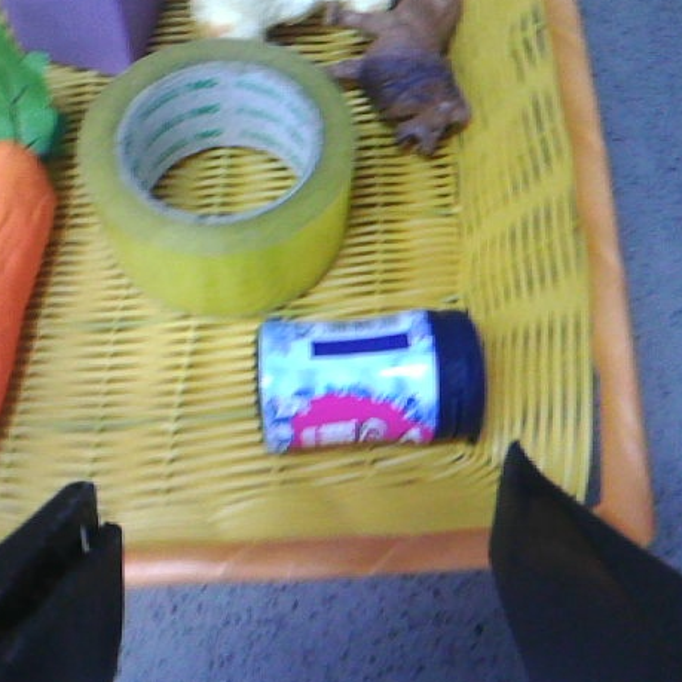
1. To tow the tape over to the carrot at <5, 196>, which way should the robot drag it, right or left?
Left
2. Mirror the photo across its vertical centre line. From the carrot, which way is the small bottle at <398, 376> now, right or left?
Left
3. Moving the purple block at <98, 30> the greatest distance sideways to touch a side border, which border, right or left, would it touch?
Right
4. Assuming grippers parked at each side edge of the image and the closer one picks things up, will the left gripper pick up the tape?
Yes
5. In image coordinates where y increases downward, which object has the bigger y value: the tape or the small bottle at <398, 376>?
The small bottle
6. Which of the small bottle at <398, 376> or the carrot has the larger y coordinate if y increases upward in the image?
The carrot
